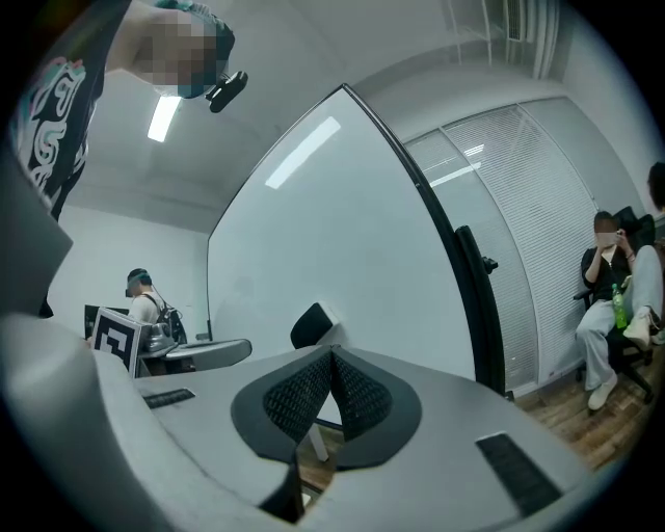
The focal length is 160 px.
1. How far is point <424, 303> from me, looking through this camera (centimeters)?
Somewhere near 19.6 cm.
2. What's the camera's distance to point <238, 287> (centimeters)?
53.3 cm.
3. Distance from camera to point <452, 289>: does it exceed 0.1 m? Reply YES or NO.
YES
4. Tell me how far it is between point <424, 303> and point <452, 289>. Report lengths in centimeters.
4.3 cm
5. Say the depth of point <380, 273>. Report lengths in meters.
Looks like 0.238 m.
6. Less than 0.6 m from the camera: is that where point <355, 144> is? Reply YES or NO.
YES
